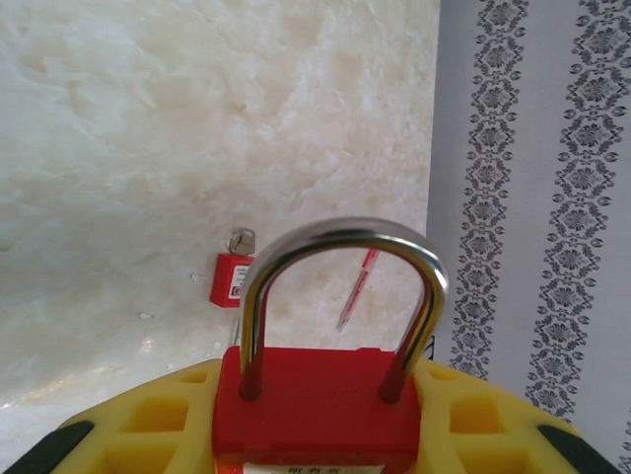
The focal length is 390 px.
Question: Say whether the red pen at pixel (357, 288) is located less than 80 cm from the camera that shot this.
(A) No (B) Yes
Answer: (B) Yes

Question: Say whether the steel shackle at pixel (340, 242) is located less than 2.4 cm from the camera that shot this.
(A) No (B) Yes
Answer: (A) No

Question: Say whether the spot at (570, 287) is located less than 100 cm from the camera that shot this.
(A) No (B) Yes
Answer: (B) Yes

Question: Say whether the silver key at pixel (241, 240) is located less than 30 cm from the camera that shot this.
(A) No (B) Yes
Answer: (A) No

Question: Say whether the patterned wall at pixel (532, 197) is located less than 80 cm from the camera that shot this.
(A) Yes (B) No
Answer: (A) Yes

